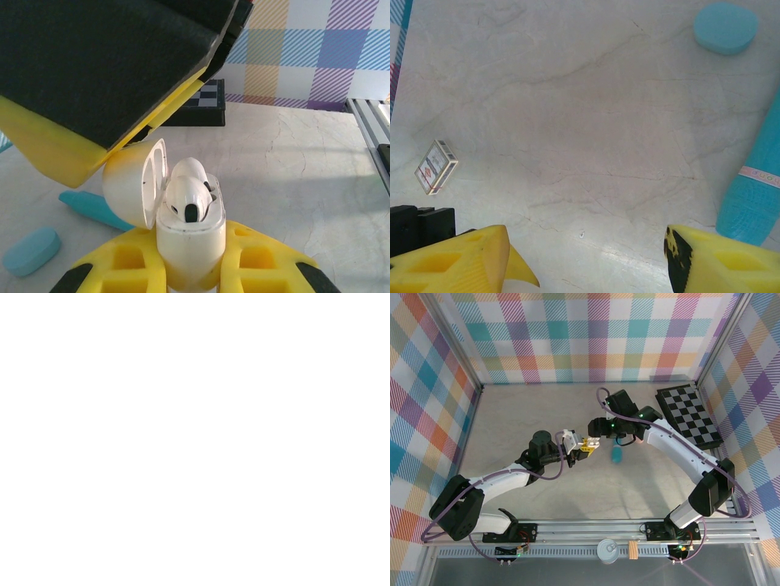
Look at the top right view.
Is the light blue oval case at (x=724, y=27) within a radius of 52 centimeters around the gripper fingertips?

Yes

If you want to line up with the long teal stick at (x=755, y=196), is it a left or a right move?

Right

Gripper needs to go left or right to reach the small printed box at (x=436, y=166)?

Left

After going 60 centimeters forward, am I still short of the small printed box at (x=436, y=166)?

No

How far is the long teal stick at (x=755, y=196) from where the picture was taken?

20.7 centimeters

